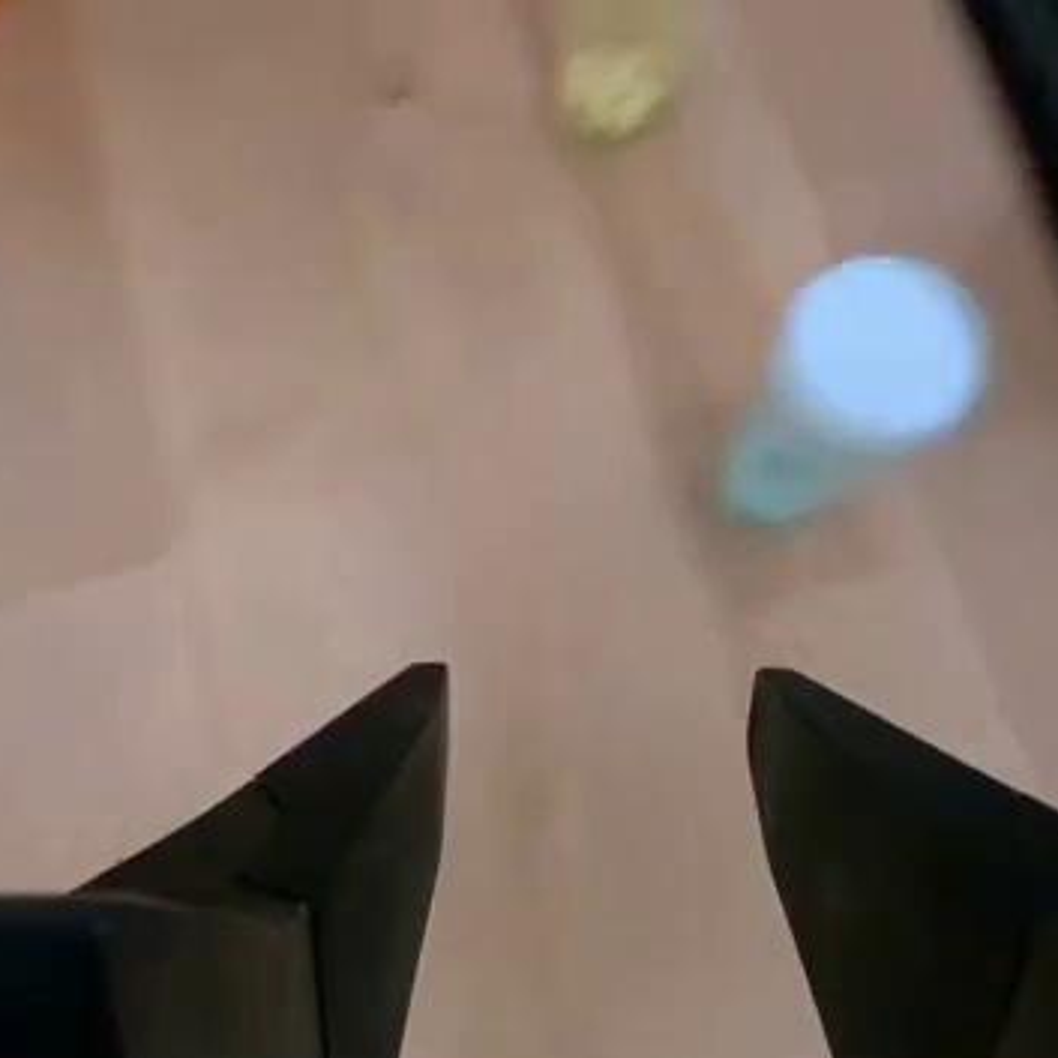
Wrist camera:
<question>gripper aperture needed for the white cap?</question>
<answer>2.7 centimetres</answer>
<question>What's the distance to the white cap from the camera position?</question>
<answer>13.2 centimetres</answer>
